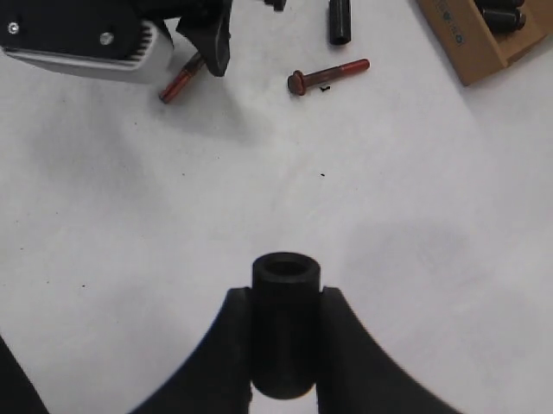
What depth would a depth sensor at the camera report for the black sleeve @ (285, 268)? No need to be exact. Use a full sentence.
Judging by eye, the black sleeve @ (285, 268) is 12 cm from the camera.

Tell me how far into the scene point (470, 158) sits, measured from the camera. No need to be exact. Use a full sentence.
In this image, the depth of point (470, 158) is roughly 40 cm.

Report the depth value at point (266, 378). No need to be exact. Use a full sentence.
The distance between the lens and point (266, 378) is 11 cm.

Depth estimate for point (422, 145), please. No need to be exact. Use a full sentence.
The distance from the camera to point (422, 145) comes out to 39 cm.

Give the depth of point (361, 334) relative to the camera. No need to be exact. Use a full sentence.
In camera coordinates, point (361, 334) has a depth of 9 cm.

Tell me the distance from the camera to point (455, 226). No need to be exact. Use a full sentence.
The photo places point (455, 226) at a depth of 39 cm.

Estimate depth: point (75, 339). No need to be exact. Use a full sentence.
The camera is separated from point (75, 339) by 31 cm.

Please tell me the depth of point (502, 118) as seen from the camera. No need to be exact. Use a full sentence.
The camera is separated from point (502, 118) by 41 cm.

